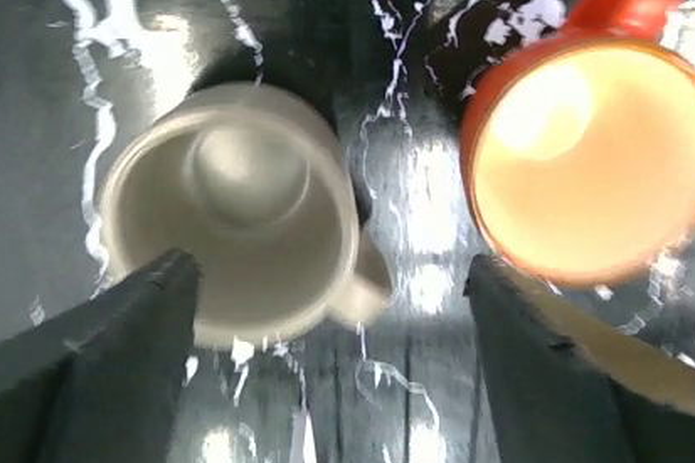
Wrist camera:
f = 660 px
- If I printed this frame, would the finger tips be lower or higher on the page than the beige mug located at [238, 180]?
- Lower
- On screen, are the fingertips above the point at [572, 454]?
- Yes
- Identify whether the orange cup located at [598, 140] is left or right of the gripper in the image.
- Right
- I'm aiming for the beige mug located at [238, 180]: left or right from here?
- Left
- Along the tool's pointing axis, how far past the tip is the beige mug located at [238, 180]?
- 5.9 cm
